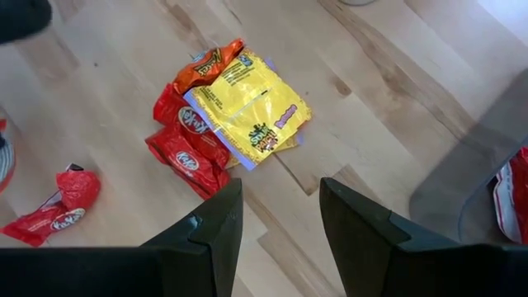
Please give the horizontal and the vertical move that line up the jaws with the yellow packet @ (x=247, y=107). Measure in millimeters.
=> left by 22 and up by 10
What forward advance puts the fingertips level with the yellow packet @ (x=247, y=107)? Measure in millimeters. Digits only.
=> 117
